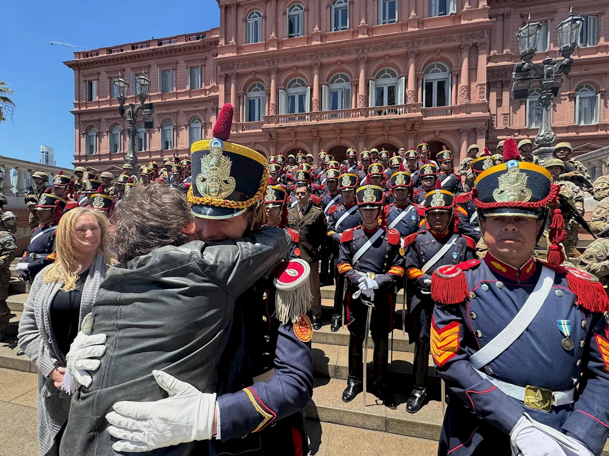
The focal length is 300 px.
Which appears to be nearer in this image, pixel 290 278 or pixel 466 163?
pixel 290 278

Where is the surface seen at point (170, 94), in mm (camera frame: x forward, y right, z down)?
(28359, -12525, -12481)

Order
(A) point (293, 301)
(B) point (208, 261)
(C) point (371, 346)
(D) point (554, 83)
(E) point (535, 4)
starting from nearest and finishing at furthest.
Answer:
(B) point (208, 261) < (A) point (293, 301) < (C) point (371, 346) < (D) point (554, 83) < (E) point (535, 4)

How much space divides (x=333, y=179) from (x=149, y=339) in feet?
24.9

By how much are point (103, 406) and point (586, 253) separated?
5.51 m

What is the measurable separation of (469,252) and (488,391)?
101 inches

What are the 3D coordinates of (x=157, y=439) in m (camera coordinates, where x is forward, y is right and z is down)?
(1.21, -0.58, 0.84)

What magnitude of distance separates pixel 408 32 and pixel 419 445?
77.9 ft

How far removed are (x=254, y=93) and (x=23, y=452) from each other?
25.1 m

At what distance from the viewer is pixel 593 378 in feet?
5.40

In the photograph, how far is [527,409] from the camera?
1.64m

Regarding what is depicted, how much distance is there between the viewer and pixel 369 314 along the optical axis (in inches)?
142

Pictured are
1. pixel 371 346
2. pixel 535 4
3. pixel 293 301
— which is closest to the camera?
pixel 293 301

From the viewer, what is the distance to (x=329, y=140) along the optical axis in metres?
22.2

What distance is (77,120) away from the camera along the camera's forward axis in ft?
102

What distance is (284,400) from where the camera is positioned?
134cm

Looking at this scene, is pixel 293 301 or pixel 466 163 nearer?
pixel 293 301

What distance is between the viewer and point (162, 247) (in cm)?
127

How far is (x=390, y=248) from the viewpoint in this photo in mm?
4082

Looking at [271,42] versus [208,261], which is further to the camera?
[271,42]

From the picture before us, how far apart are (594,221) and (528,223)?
4.93 meters

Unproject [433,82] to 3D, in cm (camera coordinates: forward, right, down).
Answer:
(2088, 886, -1000)

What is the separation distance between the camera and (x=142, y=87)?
38.1ft
